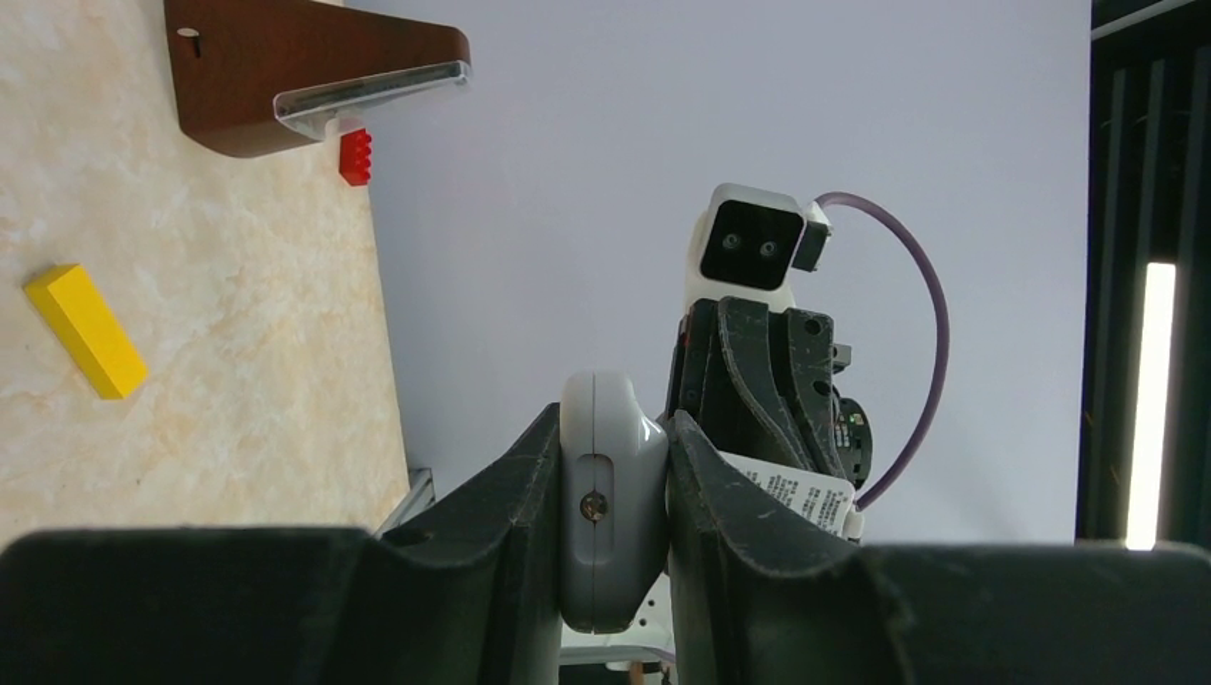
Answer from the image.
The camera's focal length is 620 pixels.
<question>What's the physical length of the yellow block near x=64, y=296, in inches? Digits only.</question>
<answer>3.0</answer>
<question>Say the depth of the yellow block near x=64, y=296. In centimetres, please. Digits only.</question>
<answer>32.0</answer>
